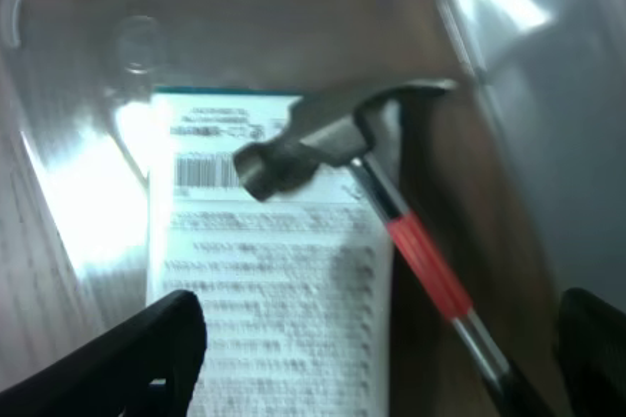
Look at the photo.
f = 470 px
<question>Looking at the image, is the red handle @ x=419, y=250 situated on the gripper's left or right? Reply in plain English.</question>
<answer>Compared with the jaws, the red handle @ x=419, y=250 is off to the right.</answer>
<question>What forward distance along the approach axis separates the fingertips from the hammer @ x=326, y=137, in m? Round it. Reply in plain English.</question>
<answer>Along the tool axis, the hammer @ x=326, y=137 sits beyond the tool tip by 0.05 m.</answer>
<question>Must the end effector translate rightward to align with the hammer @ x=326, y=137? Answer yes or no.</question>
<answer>no</answer>
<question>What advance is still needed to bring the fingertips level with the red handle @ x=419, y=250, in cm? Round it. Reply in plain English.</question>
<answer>The approach depth from the fingertips to the red handle @ x=419, y=250 is about 3 cm.</answer>
